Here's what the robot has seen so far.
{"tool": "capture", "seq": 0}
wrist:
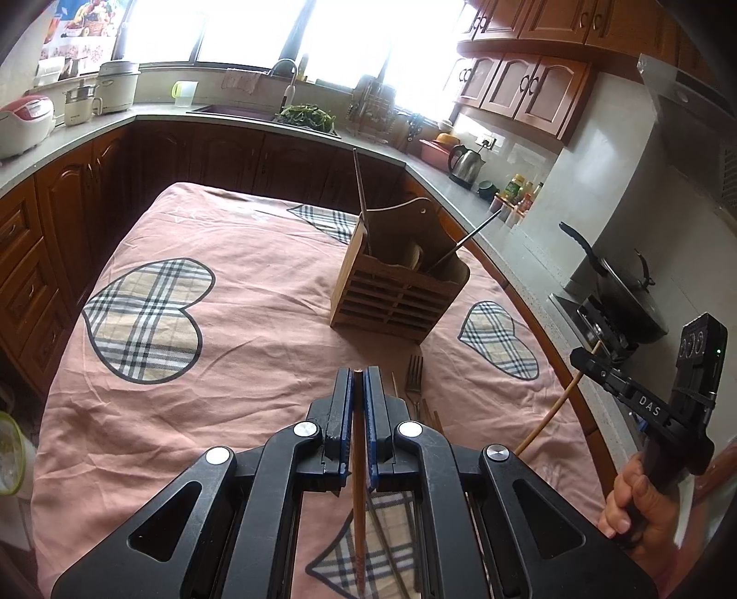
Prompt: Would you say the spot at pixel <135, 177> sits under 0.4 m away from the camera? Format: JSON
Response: {"answer": false}

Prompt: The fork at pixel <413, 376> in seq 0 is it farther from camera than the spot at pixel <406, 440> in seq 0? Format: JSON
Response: {"answer": true}

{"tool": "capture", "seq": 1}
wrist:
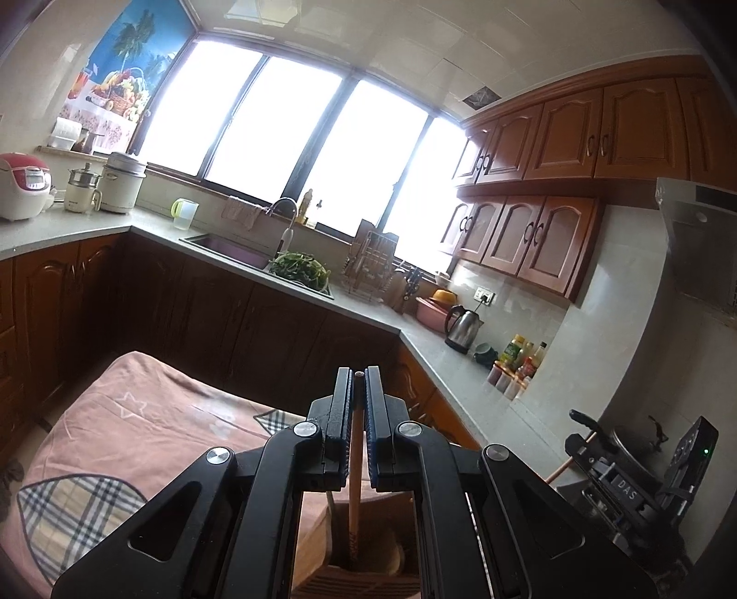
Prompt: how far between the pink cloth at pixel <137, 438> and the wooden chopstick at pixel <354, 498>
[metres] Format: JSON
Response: {"answer_m": 0.351}

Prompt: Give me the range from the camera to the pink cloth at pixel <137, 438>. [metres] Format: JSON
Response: {"answer_m": 0.279}

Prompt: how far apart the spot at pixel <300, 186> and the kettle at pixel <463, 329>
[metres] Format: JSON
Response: {"answer_m": 1.363}

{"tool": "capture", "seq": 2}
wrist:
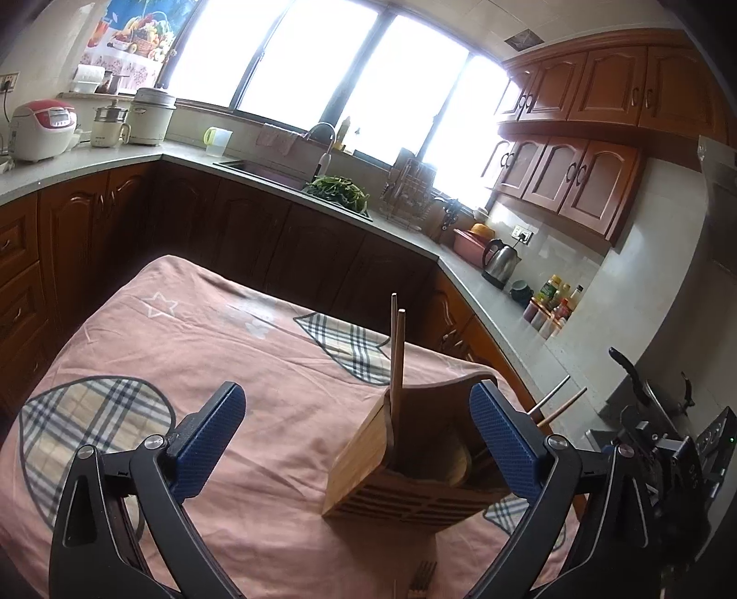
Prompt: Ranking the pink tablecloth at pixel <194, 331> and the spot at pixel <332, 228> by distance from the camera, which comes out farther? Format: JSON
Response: {"answer": "spot at pixel <332, 228>"}

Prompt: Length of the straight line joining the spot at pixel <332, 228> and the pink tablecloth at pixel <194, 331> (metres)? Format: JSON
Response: {"answer_m": 0.935}

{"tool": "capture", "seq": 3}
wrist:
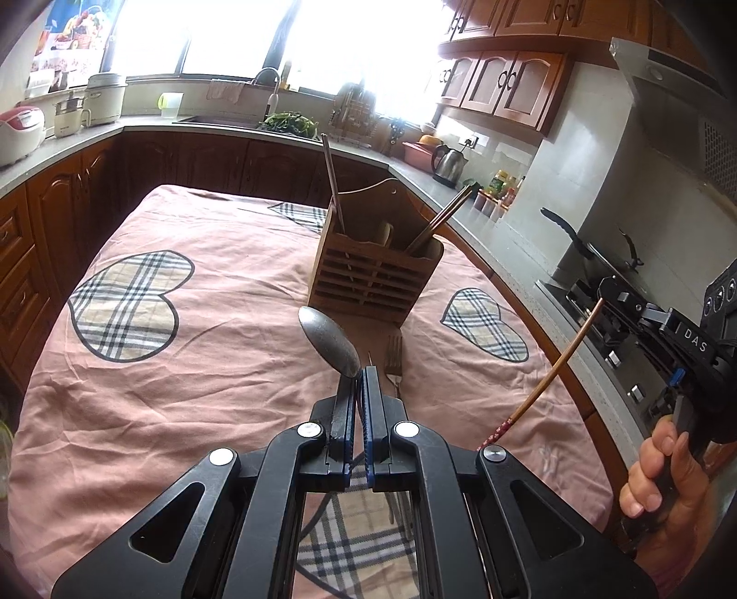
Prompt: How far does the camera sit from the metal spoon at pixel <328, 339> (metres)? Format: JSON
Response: {"answer_m": 0.109}

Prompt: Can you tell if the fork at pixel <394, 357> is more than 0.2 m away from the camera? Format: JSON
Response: {"answer": true}

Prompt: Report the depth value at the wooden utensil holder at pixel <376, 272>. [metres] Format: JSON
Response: {"answer_m": 0.348}

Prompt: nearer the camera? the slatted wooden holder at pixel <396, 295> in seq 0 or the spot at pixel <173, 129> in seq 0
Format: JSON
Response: {"answer": "slatted wooden holder at pixel <396, 295> in seq 0"}

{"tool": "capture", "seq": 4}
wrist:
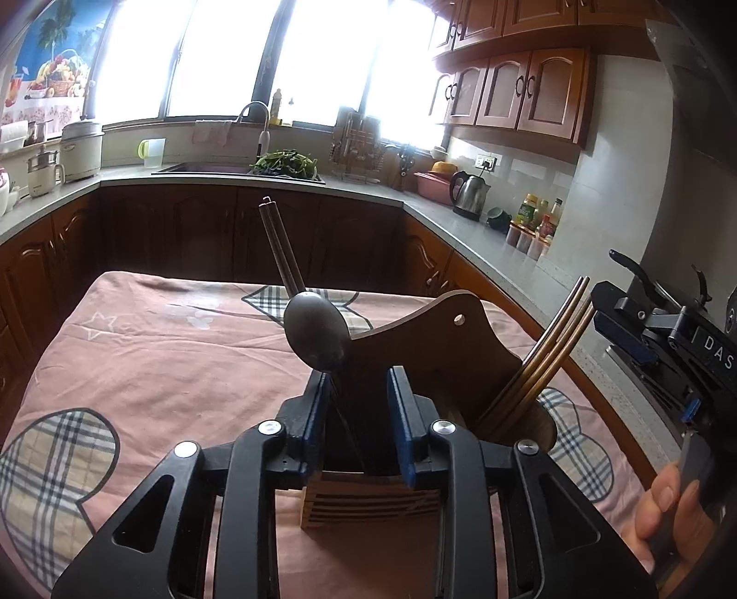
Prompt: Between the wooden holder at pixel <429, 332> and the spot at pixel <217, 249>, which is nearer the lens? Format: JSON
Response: {"answer": "wooden holder at pixel <429, 332>"}

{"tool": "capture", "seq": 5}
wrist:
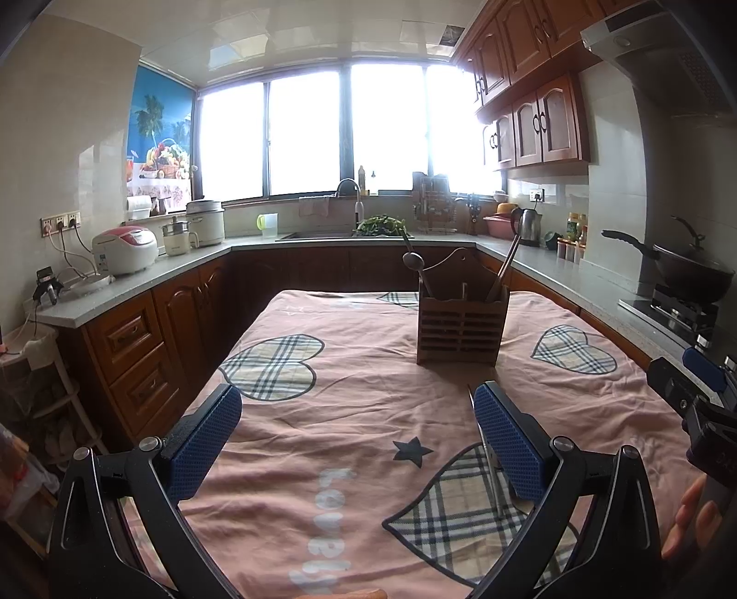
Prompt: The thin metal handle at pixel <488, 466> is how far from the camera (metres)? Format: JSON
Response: {"answer_m": 0.247}

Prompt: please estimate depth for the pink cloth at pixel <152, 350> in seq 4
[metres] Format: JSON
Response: {"answer_m": 0.269}

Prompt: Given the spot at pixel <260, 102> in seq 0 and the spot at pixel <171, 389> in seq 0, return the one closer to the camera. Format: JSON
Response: {"answer": "spot at pixel <171, 389> in seq 0"}

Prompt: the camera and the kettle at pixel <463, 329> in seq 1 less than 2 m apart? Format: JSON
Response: {"answer": true}

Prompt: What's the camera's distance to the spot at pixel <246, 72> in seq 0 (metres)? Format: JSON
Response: {"answer_m": 1.199}

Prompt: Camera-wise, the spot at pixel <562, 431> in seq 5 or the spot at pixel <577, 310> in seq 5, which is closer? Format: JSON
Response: {"answer": "spot at pixel <562, 431> in seq 5"}

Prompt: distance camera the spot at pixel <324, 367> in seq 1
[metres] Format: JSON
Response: {"answer_m": 1.343}

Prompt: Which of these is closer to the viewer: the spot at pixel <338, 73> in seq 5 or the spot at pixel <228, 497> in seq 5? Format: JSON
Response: {"answer": "spot at pixel <228, 497> in seq 5"}

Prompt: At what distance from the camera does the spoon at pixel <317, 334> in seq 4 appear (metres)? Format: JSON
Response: {"answer_m": 0.097}

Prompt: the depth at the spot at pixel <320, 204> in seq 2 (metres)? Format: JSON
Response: {"answer_m": 1.143}

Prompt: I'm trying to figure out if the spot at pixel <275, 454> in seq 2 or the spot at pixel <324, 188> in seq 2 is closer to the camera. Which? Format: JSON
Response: {"answer": "spot at pixel <275, 454> in seq 2"}

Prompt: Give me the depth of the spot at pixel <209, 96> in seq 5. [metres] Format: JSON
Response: {"answer_m": 1.829}

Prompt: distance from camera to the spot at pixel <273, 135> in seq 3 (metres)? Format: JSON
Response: {"answer_m": 1.116}

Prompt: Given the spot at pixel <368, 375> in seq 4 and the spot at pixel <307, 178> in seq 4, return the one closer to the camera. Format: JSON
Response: {"answer": "spot at pixel <368, 375> in seq 4"}

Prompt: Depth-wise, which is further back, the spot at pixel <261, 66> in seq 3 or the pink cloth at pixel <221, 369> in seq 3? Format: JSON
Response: {"answer": "spot at pixel <261, 66> in seq 3"}

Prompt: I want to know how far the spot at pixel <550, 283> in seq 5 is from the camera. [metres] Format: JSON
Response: {"answer_m": 0.754}

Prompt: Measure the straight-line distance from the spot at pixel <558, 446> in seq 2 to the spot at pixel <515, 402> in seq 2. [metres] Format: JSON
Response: {"answer_m": 0.588}

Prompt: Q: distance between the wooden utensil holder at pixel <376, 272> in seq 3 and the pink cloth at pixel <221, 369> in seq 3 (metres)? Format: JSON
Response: {"answer_m": 0.210}

